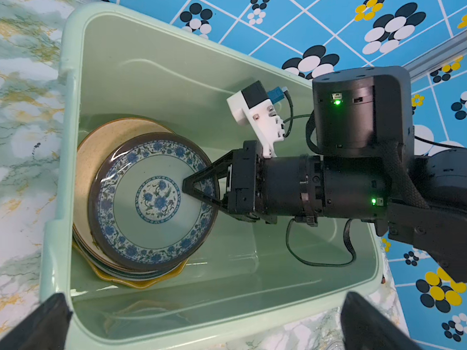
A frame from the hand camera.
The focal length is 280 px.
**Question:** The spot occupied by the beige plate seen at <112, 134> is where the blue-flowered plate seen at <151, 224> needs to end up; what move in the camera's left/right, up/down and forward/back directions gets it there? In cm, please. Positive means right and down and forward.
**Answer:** (-4.7, -10.5, -0.6)

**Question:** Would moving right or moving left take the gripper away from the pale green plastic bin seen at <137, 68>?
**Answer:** right

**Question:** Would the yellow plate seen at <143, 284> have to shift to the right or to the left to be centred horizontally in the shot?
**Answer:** right

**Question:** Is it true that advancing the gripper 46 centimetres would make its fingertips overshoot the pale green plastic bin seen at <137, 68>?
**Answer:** Yes

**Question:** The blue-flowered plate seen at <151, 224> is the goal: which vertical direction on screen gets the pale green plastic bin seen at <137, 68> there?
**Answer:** down

